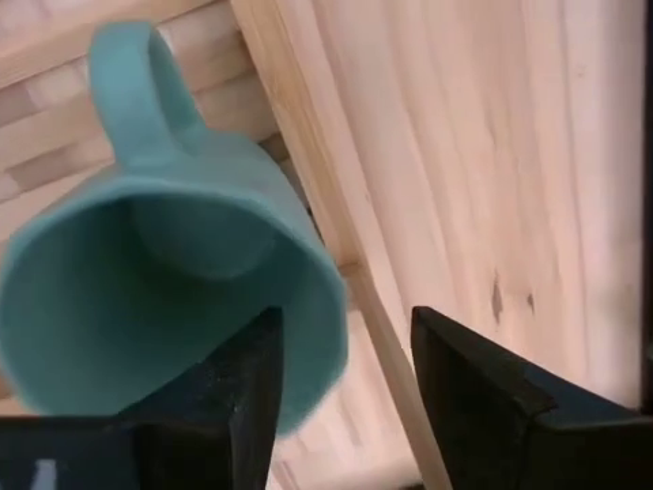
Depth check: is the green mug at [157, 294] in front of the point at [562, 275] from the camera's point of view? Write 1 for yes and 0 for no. 1
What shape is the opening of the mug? Round
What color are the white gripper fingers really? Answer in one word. Black
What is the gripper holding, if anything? Nothing between its fingers
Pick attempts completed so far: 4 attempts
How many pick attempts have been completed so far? 4 attempts
